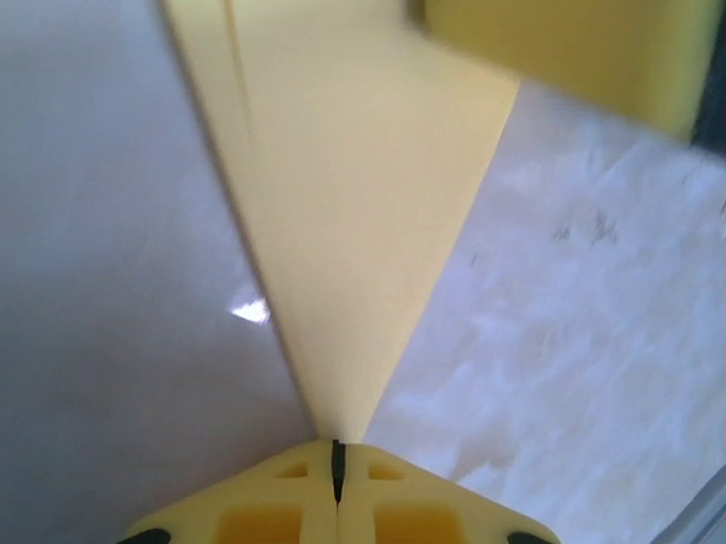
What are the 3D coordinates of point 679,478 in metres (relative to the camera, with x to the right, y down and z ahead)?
(0.107, 0.070, 0.188)

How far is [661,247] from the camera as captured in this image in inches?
5.71

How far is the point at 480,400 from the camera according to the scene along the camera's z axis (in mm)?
116

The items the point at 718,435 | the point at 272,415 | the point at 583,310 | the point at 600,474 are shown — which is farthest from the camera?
the point at 718,435

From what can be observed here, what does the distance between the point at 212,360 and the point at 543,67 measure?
0.059 metres

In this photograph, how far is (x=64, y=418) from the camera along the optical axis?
6.7 centimetres

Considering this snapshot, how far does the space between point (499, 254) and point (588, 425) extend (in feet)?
0.213

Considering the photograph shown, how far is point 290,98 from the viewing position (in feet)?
0.248

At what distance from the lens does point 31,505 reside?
0.222ft

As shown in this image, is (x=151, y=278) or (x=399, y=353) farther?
(x=399, y=353)

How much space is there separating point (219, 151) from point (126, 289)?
2.2 centimetres

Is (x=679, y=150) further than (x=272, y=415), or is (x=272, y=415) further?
(x=679, y=150)

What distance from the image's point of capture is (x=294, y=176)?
0.079m

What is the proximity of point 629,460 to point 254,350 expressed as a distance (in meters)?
0.132

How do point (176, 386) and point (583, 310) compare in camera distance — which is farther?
point (583, 310)

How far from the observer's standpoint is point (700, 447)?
7.58 inches

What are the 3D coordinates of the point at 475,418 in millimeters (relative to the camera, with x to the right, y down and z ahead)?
(24, 31, 116)

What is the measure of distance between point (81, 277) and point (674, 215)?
0.141m

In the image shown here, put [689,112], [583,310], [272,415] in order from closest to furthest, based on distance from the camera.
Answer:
[689,112] → [272,415] → [583,310]

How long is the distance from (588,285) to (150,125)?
10.3cm

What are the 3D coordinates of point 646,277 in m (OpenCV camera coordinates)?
(0.073, 0.001, 0.144)

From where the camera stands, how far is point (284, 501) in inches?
2.80

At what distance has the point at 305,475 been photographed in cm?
8.0
